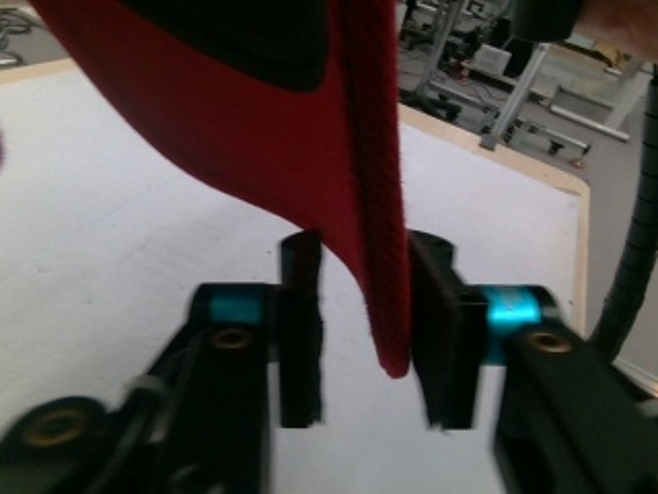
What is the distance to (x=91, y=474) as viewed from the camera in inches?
1.97

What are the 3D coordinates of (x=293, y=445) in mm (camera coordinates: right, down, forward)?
(-17, 90, 202)

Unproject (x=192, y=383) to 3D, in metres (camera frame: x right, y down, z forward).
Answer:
(-0.019, 0.019, 0.060)

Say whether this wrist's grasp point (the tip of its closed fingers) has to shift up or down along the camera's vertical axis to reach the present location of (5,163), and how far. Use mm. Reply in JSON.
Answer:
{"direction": "up", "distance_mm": 66}

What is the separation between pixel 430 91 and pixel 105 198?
8.366 feet

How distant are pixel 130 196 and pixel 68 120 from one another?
0.121 m

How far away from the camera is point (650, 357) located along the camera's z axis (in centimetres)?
131.6

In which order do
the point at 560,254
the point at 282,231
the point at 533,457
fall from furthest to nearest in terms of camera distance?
the point at 560,254, the point at 282,231, the point at 533,457

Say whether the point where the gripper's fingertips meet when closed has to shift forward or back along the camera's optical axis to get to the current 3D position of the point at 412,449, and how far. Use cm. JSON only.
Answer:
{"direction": "forward", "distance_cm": 10.1}

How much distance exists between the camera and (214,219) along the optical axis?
313mm

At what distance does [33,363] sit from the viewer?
20.3cm

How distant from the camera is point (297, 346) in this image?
0.080m

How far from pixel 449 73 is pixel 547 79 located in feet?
2.916

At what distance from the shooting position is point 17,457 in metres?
0.049

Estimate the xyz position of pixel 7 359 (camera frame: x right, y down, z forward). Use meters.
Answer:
(-0.149, 0.052, 0.201)

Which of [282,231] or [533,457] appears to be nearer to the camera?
[533,457]

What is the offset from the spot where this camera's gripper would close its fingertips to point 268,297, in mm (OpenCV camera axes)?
(-18, 2, -32)

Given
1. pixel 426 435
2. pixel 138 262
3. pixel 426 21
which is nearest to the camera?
pixel 426 435

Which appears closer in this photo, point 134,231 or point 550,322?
point 550,322

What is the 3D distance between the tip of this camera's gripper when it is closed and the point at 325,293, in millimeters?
169

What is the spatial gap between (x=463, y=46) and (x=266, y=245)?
11.750ft

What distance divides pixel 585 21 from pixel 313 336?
0.181 m

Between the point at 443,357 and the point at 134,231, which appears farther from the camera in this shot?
the point at 134,231

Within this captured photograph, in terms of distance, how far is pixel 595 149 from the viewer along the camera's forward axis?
8.787ft

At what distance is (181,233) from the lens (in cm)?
29.4

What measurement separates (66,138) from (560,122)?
10.422ft

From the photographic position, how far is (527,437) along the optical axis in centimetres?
6.7
